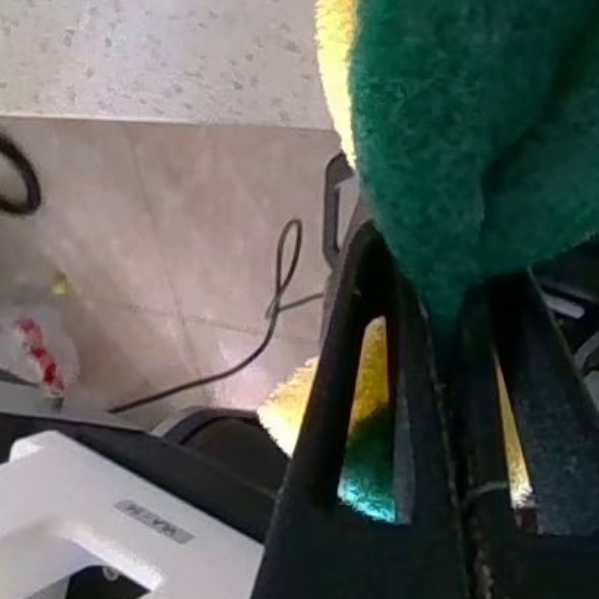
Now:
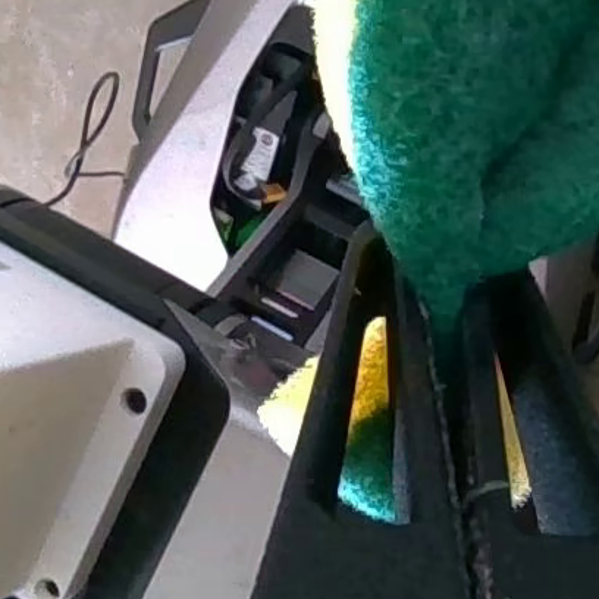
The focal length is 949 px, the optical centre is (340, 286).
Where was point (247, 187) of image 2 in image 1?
hidden
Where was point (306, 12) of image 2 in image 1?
hidden
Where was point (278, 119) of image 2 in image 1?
hidden
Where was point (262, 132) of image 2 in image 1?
hidden
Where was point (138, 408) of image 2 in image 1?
out of view
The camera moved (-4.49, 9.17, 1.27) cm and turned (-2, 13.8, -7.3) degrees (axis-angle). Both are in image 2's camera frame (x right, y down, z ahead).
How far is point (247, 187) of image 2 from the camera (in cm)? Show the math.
Match in image 1: hidden, so can't triangulate
Depth ≈ 106.9 cm
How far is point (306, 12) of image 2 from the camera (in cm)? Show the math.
Match in image 1: hidden, so can't triangulate
Depth ≈ 94.0 cm
